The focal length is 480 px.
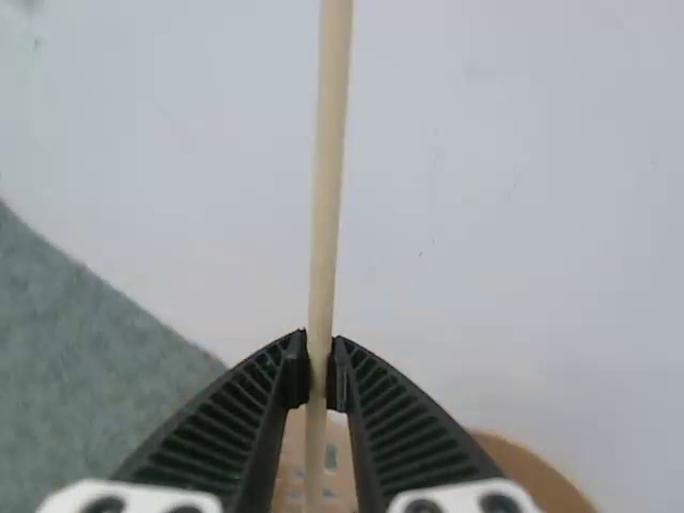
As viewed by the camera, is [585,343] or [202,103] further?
[202,103]

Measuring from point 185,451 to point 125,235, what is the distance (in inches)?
15.24

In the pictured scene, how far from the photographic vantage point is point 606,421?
0.970ft

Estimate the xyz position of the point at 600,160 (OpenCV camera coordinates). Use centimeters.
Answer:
(12.8, -5.0, 25.1)

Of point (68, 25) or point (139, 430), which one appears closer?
point (139, 430)

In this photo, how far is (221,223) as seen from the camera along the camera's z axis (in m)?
0.38

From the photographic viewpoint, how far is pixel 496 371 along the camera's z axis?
0.32 metres

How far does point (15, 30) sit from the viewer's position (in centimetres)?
41.1

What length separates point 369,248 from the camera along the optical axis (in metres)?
0.33

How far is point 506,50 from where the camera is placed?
25.3 centimetres

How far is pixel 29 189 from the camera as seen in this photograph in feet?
1.54

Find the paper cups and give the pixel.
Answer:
(524, 470)

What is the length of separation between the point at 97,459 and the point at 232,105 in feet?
0.83

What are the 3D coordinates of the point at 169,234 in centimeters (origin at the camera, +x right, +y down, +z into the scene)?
(-15.4, -1.9, 40.5)

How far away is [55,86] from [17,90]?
0.177ft

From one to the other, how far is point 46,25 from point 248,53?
20.5 centimetres

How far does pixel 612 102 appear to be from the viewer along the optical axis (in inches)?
9.43

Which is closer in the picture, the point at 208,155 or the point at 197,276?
the point at 208,155
